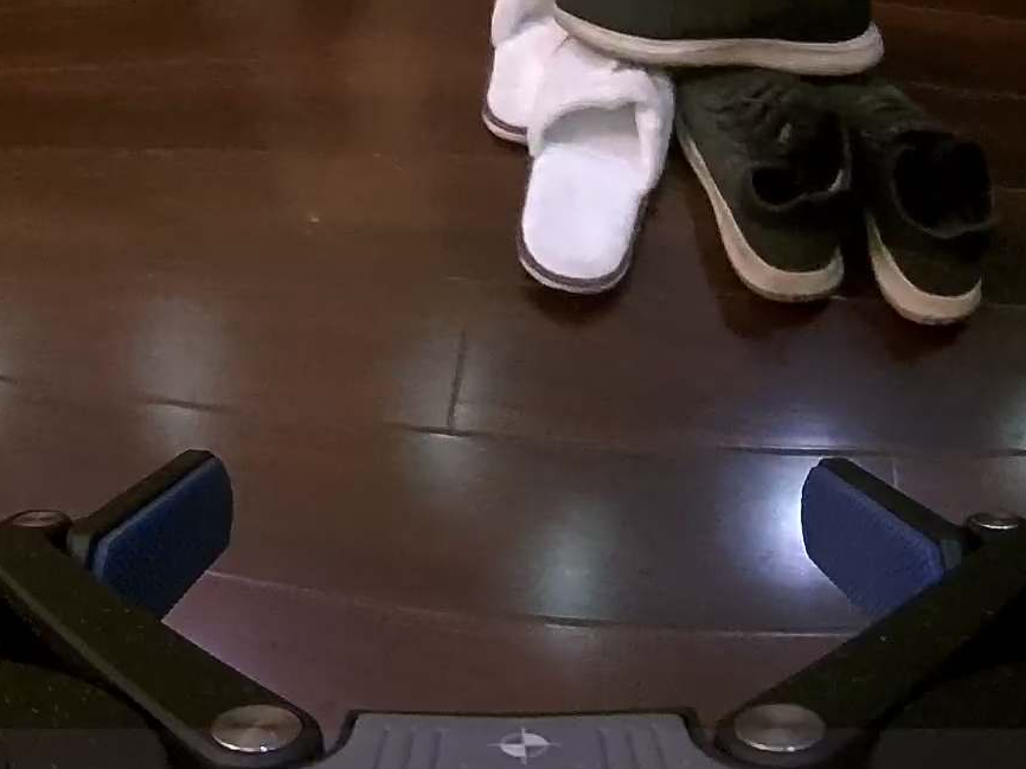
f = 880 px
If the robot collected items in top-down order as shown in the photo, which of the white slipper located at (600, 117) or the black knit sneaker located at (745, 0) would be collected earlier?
The black knit sneaker.
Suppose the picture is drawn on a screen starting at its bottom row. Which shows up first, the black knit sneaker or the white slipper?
The white slipper.
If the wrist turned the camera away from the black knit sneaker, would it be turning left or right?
Left.
